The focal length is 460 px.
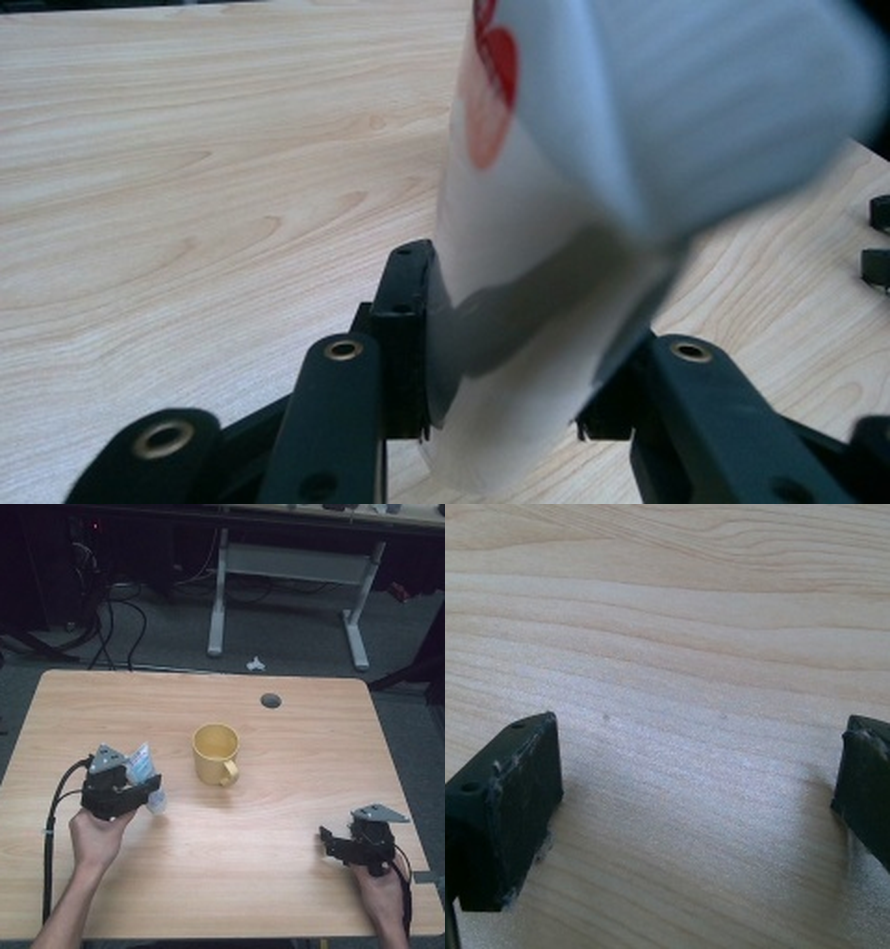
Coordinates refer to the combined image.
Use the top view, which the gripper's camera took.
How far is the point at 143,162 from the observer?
24.6cm

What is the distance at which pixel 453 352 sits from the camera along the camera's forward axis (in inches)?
2.92

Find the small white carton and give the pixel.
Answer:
(544,242)

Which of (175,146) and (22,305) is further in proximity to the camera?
(175,146)

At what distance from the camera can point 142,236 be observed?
218 mm

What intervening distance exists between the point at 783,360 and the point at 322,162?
283mm

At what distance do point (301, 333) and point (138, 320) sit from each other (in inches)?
2.67

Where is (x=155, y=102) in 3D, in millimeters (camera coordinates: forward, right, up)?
(278, -178, 93)

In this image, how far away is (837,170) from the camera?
15.16 inches

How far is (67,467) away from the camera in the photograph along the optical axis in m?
0.16

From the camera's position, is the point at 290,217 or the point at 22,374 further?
the point at 290,217

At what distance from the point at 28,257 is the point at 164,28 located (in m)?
0.21

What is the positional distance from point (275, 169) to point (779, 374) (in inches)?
11.72

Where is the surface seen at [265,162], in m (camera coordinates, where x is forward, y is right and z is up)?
(0.264, -0.104, 0.052)

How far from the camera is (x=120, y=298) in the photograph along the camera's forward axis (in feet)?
0.64

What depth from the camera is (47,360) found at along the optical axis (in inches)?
6.91

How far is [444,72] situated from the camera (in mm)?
362

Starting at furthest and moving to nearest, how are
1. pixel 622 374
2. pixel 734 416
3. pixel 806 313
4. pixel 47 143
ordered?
pixel 806 313 > pixel 47 143 > pixel 622 374 > pixel 734 416
